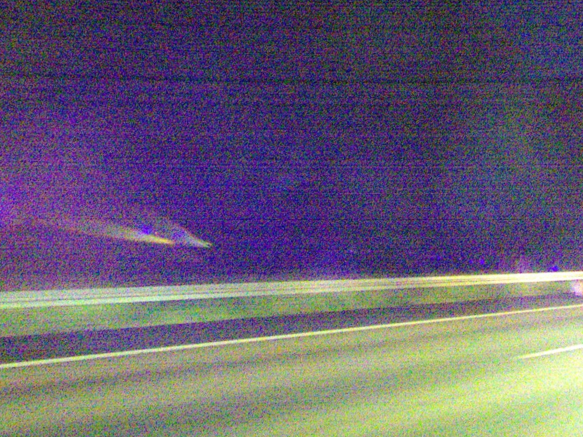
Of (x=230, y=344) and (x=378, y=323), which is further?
(x=378, y=323)

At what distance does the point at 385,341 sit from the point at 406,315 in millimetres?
3762

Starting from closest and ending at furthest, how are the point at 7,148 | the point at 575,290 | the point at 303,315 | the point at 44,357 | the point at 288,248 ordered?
the point at 44,357
the point at 303,315
the point at 7,148
the point at 575,290
the point at 288,248

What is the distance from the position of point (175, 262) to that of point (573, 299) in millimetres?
12362

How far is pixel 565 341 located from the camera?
29.4 feet

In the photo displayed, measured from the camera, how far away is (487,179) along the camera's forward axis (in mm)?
29146

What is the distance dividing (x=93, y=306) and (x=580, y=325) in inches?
383

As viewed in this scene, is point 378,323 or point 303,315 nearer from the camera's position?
point 378,323

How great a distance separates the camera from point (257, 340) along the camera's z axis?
9.91 m

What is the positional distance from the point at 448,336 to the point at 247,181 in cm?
1413

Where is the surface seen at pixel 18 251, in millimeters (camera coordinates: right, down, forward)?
(-7169, 877, 17030)

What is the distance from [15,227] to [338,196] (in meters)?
11.1

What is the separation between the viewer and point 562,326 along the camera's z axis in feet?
35.6

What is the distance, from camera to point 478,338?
9532 millimetres

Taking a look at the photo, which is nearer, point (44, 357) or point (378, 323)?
point (44, 357)

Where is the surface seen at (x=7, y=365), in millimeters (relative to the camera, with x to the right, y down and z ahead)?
(-3684, 1881, 8346)

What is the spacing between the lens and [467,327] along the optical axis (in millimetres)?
10924

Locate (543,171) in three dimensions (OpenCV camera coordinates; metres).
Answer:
(11.60, -2.14, 25.61)

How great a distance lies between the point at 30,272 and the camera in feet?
54.7

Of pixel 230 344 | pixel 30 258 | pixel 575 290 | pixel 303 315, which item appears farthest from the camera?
pixel 575 290

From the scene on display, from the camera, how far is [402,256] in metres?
23.2

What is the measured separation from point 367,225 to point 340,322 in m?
10.4

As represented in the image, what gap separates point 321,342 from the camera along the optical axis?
9547 mm
